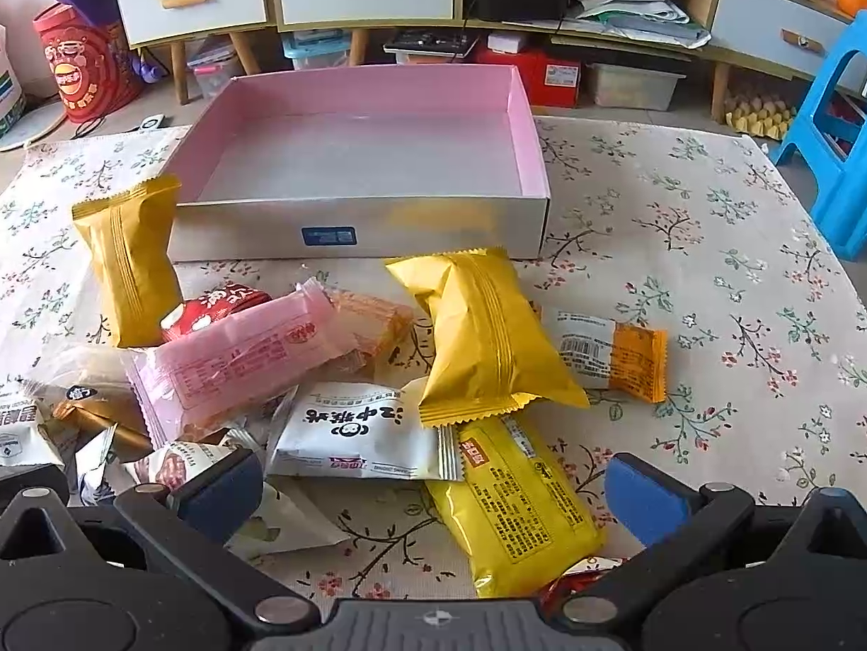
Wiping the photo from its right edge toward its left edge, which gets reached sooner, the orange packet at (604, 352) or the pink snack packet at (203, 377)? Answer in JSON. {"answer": "the orange packet"}
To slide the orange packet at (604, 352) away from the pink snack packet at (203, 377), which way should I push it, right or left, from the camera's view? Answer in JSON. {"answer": "right"}
